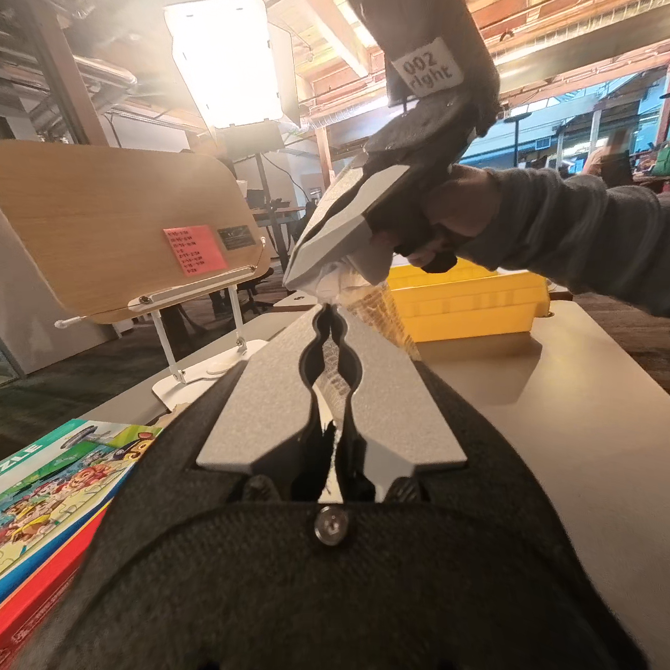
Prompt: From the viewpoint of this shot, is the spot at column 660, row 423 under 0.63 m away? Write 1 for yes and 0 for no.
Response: 1

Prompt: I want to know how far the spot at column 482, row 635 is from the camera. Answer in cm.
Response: 3.9 cm.

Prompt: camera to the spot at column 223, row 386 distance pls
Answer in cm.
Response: 8.5 cm.

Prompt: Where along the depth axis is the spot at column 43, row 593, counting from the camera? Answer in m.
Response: 0.175 m.

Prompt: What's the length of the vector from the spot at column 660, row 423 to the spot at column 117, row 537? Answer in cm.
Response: 39.6 cm.

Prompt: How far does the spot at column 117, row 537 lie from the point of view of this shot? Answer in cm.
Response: 5.2 cm.

